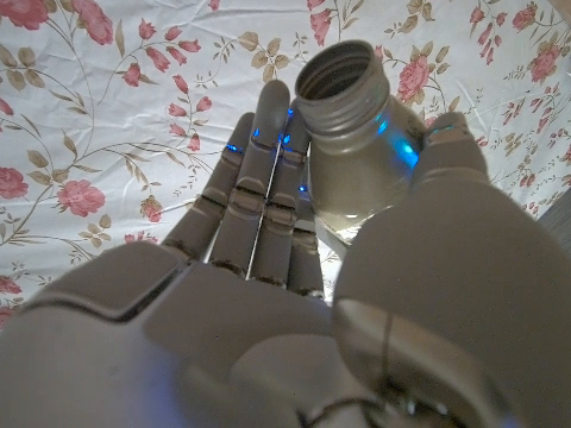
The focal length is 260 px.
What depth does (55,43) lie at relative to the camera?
0.301 metres

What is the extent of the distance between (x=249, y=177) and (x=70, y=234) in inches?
18.70

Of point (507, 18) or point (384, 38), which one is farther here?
point (507, 18)

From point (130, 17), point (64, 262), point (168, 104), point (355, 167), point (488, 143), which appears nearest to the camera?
point (355, 167)

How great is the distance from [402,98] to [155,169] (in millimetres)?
423

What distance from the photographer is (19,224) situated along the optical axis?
404mm

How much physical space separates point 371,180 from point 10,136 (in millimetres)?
459

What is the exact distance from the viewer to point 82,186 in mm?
398

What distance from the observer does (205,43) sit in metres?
0.340

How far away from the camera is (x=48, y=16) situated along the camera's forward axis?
28.6cm

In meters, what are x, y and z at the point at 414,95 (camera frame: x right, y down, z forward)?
(0.221, -0.187, 0.464)

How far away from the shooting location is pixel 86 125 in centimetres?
35.5

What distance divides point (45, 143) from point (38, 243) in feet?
0.576

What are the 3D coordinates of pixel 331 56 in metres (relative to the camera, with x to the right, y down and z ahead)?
(0.020, -0.064, 0.119)

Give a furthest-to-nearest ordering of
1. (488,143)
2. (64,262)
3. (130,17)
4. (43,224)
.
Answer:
(488,143), (64,262), (43,224), (130,17)

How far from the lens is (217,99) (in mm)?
381

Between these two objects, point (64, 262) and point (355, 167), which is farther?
point (64, 262)

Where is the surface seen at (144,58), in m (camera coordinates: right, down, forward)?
(-0.175, -0.178, 0.331)

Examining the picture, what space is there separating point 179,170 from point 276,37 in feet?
0.754

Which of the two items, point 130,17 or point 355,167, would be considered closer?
point 355,167

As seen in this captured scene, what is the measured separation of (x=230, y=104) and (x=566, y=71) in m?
0.668

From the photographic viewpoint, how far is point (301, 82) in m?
0.121

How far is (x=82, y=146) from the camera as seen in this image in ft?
1.209
